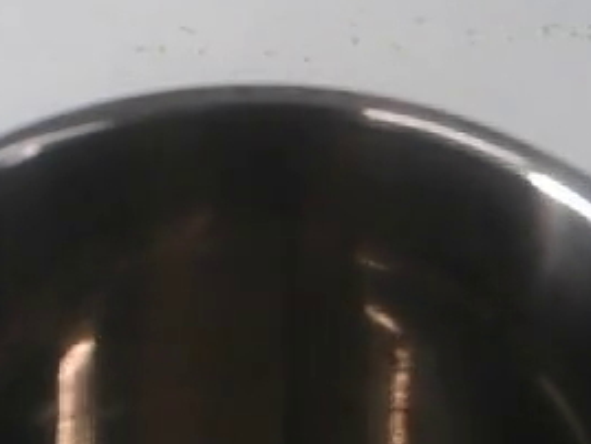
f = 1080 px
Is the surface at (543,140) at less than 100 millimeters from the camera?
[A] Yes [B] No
B
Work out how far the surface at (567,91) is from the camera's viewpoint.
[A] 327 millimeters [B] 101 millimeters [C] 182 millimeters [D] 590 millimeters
A
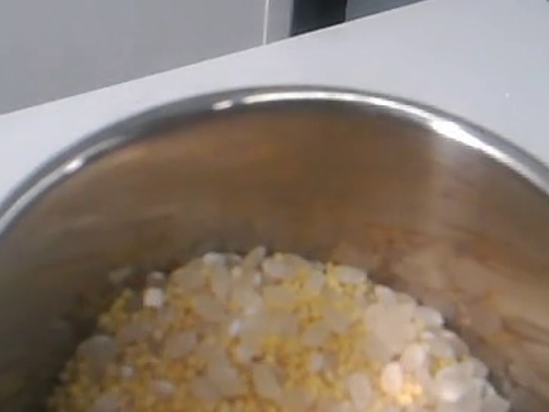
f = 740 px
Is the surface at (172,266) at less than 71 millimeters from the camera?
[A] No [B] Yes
A
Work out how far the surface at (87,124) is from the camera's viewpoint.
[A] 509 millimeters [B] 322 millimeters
A
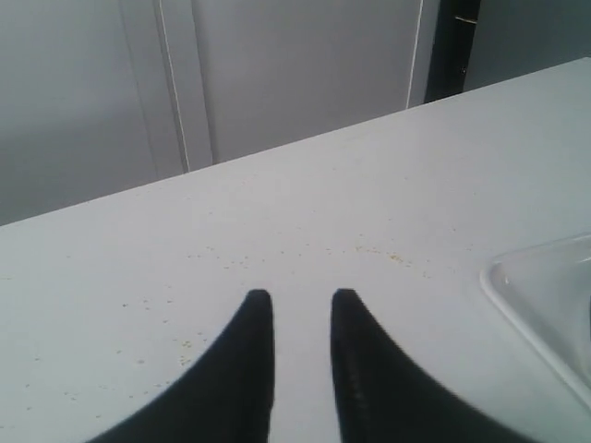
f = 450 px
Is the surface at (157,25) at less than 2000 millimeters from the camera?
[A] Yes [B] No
A
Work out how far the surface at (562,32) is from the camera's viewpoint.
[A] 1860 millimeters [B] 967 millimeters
B
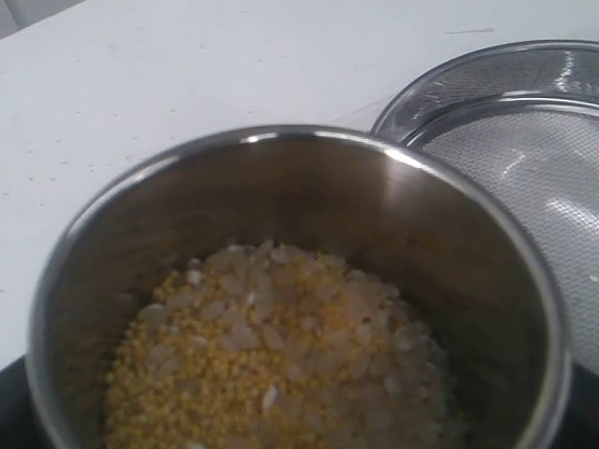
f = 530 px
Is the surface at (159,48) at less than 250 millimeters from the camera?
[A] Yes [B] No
B
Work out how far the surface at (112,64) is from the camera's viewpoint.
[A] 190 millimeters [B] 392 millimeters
B
